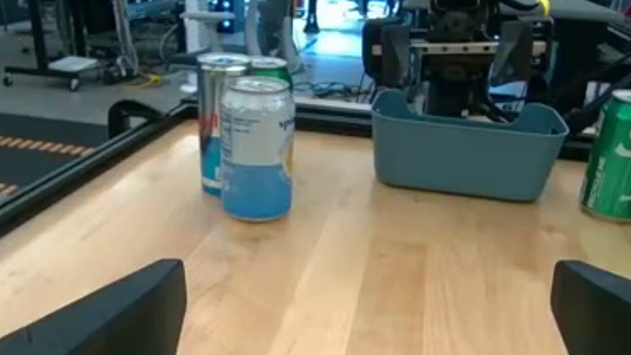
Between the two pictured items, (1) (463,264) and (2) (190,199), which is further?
(2) (190,199)

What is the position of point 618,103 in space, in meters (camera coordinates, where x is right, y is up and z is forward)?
(0.290, 0.071, 0.513)

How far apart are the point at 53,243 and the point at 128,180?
0.457 ft

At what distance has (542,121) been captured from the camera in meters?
0.624

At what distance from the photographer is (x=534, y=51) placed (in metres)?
0.529

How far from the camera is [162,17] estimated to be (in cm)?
486.9

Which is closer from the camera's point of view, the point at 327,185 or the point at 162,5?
the point at 327,185

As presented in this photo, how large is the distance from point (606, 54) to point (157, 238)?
1.136 meters

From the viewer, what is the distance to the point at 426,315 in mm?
385

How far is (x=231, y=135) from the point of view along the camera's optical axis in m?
0.478

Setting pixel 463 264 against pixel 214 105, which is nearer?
pixel 463 264

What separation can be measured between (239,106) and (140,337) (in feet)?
1.278

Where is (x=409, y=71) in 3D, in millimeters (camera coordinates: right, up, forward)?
(96, 107, 551)

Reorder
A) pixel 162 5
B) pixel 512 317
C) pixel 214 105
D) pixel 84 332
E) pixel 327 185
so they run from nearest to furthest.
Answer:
1. pixel 84 332
2. pixel 512 317
3. pixel 214 105
4. pixel 327 185
5. pixel 162 5

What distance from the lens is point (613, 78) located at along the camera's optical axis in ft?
3.843

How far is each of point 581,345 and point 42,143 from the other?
3.622 metres

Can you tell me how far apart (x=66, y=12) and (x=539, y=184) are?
480.3 centimetres

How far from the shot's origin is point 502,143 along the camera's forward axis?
553 millimetres

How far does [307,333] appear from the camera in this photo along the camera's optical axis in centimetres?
36.0

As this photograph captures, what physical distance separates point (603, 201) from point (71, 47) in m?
4.887

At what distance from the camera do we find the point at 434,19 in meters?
0.560

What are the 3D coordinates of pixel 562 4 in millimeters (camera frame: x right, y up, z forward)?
(576, 403, 1256)

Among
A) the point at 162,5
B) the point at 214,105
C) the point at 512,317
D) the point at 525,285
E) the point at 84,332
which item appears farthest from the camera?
the point at 162,5
